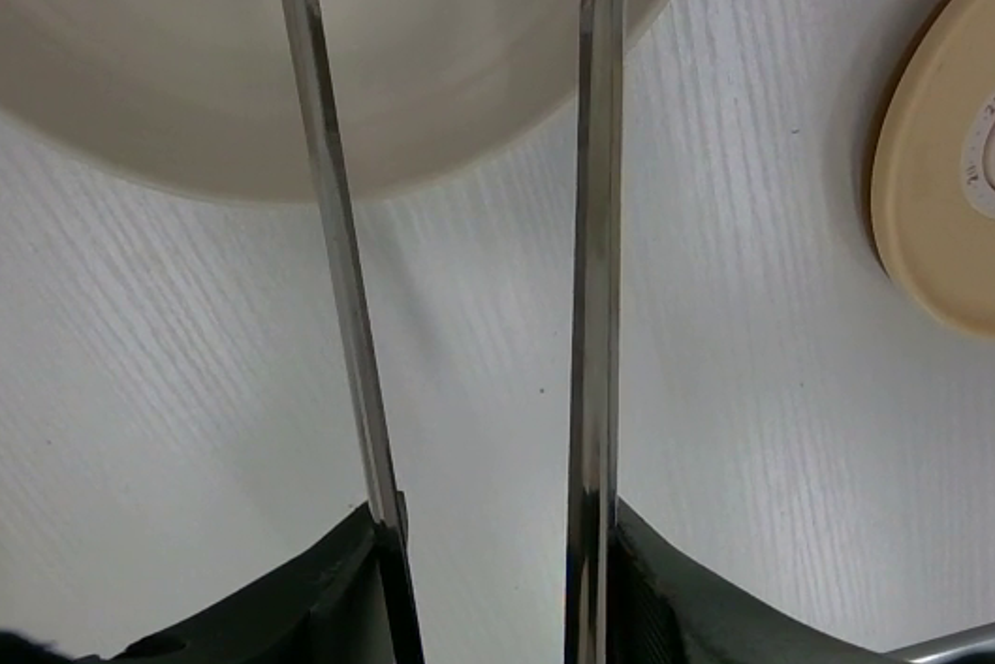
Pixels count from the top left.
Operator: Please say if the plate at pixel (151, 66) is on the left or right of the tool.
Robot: Left
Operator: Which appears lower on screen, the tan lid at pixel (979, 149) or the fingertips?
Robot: The fingertips
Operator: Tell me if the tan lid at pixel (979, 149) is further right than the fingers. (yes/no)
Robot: Yes
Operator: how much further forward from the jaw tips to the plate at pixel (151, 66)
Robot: 9.0 cm
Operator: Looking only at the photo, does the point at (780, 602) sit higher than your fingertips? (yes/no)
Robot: No
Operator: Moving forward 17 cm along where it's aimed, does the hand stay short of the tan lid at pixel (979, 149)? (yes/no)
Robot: No
